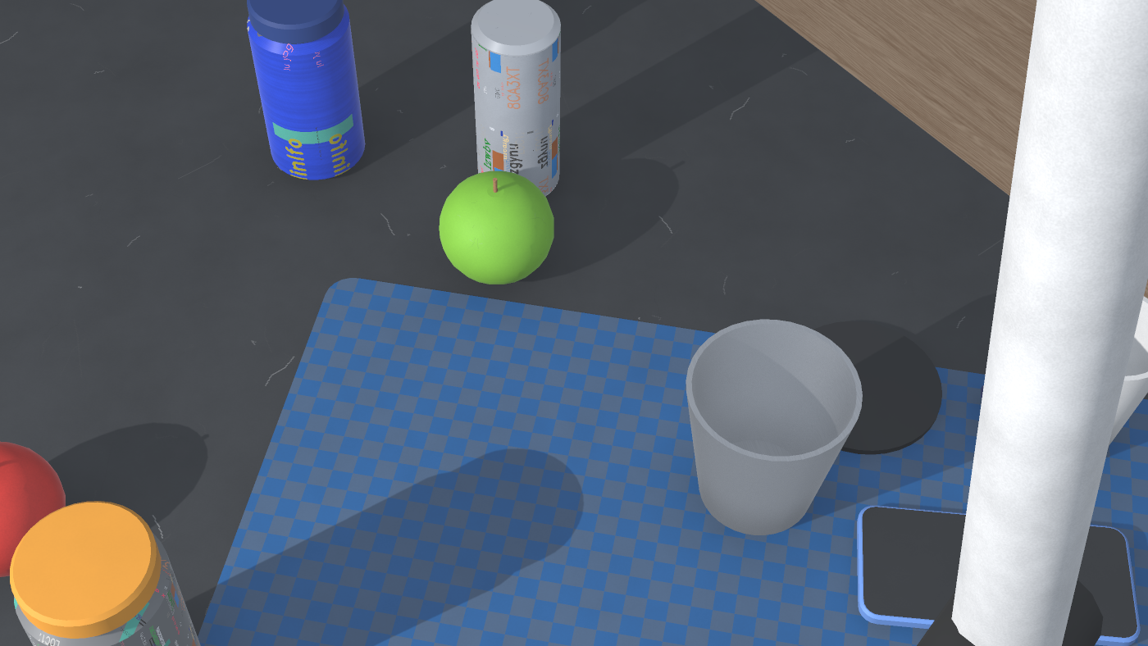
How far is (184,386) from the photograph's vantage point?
92.9 centimetres

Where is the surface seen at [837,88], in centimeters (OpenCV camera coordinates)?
(18.2, -16.3, 109.6)

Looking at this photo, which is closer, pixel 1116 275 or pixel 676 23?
pixel 1116 275

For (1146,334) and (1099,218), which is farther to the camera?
(1146,334)

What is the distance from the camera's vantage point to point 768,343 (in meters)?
0.85

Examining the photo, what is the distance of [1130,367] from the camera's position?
88.0cm

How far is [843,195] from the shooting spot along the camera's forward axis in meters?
1.03

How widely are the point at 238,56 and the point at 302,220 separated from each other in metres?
0.17

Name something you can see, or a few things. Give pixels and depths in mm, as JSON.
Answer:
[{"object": "jar", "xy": [97, 581], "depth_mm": 700}]

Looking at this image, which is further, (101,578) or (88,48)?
(88,48)

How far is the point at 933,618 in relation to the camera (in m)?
0.83

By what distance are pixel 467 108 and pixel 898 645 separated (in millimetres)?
469

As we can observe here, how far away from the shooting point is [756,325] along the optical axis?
844 millimetres

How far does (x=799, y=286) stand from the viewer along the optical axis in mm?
983

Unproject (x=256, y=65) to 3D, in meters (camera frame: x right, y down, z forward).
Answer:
(-0.195, -0.158, 0.971)

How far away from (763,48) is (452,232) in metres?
0.31

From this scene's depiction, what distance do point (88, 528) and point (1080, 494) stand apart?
0.43 meters

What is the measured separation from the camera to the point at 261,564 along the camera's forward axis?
855mm
